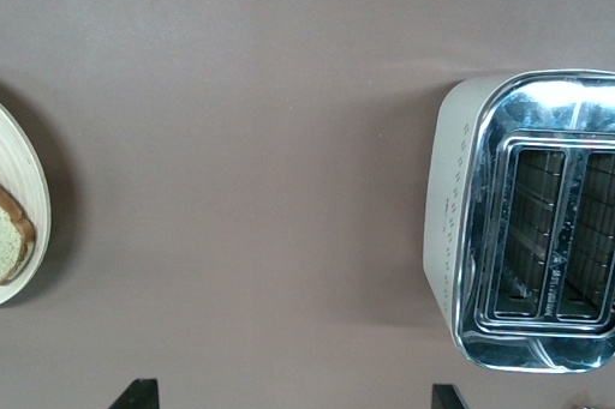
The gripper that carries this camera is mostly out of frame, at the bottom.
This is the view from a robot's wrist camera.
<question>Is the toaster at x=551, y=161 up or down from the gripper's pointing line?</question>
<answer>Up.</answer>
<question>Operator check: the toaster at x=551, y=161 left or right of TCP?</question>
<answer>Right.</answer>
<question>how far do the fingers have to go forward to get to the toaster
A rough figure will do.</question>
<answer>21 centimetres.</answer>
